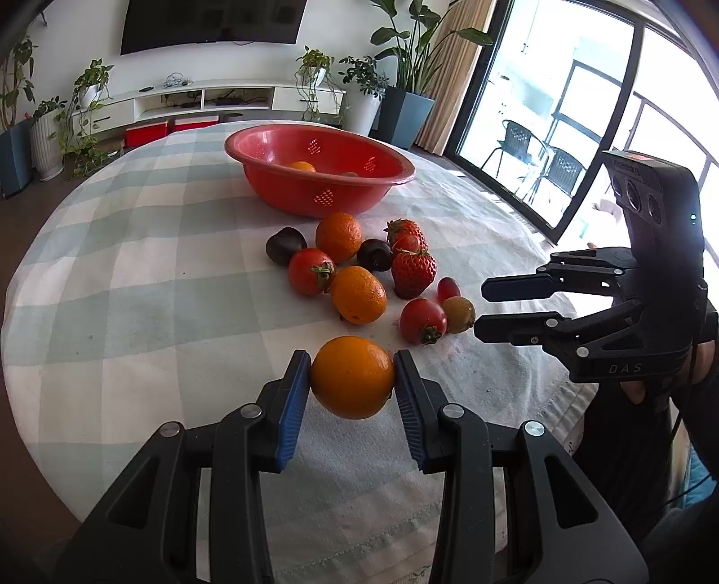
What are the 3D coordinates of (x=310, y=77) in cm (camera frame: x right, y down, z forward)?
(-36.6, -191.3, 196.8)

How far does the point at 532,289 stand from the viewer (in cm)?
16.8

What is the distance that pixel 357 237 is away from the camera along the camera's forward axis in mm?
217

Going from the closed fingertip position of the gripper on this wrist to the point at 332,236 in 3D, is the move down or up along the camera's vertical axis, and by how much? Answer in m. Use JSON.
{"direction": "up", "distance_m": 0.075}

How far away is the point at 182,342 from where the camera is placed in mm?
145

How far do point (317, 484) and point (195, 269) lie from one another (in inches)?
6.63

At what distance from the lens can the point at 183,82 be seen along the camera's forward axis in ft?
5.21

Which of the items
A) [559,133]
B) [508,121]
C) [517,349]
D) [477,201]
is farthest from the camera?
[508,121]

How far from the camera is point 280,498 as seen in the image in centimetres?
10.0

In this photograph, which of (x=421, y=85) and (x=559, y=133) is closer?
(x=559, y=133)

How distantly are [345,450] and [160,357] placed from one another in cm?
11.8

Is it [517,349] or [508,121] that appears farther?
[508,121]

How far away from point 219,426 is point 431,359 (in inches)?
5.79

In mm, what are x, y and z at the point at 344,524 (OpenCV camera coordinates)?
(-3, 112, 96)

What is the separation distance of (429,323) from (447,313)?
2.8 cm

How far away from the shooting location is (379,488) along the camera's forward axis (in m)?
0.11

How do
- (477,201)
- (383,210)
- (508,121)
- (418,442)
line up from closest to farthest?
(418,442)
(383,210)
(477,201)
(508,121)

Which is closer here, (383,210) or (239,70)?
(383,210)

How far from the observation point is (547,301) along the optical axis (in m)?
0.28

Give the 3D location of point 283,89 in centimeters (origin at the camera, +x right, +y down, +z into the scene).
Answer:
(-59.4, -174.2, 192.7)

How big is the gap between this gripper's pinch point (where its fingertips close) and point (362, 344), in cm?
1.9

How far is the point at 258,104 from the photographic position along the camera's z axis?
6.456 ft

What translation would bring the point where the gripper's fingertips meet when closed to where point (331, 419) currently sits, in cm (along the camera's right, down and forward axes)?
(-1.0, 3.6, 0.7)

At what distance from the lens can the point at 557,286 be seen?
0.16 m

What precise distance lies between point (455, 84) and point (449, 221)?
114.57 inches

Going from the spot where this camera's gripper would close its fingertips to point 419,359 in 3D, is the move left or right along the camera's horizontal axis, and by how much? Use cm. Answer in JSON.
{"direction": "right", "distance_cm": 4.7}

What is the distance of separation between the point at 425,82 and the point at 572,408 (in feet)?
10.43
